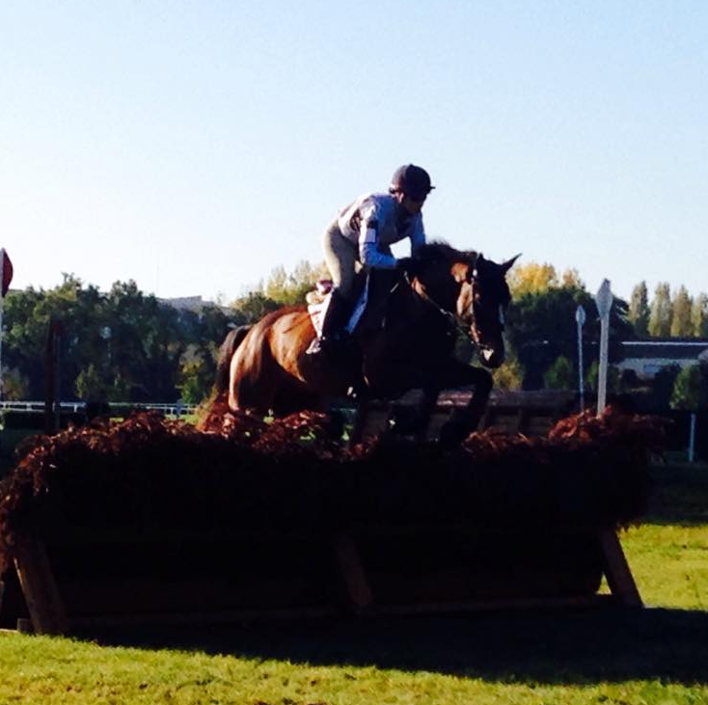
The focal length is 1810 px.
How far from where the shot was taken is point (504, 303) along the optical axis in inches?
463

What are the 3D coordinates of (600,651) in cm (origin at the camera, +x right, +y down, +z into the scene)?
(142, 172, 1042)

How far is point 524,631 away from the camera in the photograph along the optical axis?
11.3 meters

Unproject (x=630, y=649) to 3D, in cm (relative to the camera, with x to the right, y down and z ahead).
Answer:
(160, 172, 1051)

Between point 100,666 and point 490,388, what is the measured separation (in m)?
3.89

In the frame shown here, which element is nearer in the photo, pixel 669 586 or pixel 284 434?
pixel 284 434

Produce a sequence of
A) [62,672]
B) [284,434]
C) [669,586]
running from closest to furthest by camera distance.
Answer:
[62,672], [284,434], [669,586]

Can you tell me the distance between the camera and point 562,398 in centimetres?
4352

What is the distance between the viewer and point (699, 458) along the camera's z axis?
138ft

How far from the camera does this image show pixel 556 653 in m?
10.3

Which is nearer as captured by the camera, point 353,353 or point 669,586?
point 353,353

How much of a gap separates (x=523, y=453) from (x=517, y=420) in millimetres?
20484

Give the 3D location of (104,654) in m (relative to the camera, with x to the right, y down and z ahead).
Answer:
(-1.35, 1.64, 9.80)

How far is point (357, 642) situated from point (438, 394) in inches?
92.9

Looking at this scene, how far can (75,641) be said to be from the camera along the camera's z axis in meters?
10.2

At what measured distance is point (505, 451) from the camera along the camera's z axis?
12.0 meters

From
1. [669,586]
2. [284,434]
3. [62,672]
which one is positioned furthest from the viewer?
[669,586]

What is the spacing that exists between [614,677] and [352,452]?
2651mm

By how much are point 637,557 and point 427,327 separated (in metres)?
6.35

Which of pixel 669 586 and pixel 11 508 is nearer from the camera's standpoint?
pixel 11 508

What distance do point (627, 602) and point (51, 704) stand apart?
18.0 feet

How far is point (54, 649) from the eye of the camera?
988 centimetres

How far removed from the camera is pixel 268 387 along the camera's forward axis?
13.1m
